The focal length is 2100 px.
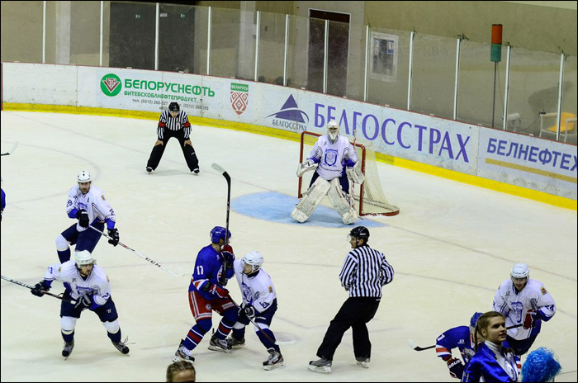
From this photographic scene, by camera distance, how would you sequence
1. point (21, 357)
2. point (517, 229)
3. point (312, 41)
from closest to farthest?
point (21, 357) < point (517, 229) < point (312, 41)

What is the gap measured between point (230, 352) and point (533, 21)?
62.6 ft

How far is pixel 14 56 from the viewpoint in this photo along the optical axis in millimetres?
38844

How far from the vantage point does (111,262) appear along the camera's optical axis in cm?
2183

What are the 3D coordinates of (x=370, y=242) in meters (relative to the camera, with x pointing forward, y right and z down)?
(23.95, 0.93, 0.58)

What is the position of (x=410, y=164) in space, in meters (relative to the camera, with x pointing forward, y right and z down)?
(32.37, 1.88, -0.41)

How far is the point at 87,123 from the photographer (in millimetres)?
37375

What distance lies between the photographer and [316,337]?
17.6m

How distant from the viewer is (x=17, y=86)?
1515 inches

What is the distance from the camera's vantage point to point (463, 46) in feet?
103

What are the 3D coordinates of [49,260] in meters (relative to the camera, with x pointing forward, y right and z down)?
(21.77, -2.49, 0.72)

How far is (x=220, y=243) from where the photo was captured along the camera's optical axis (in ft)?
52.2

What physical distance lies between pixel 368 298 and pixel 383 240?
8.77 m

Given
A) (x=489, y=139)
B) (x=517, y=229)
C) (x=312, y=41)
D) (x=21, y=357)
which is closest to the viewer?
(x=21, y=357)

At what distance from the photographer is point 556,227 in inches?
1032

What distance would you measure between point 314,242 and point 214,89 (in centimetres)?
1420

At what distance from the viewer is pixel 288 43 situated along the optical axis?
36.5 meters

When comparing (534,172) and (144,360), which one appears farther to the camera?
(534,172)

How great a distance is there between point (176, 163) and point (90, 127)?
5.10 meters

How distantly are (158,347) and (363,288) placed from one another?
2.01 meters

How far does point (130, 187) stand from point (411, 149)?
5445 mm

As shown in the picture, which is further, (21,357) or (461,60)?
(461,60)

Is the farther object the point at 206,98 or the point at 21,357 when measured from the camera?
the point at 206,98
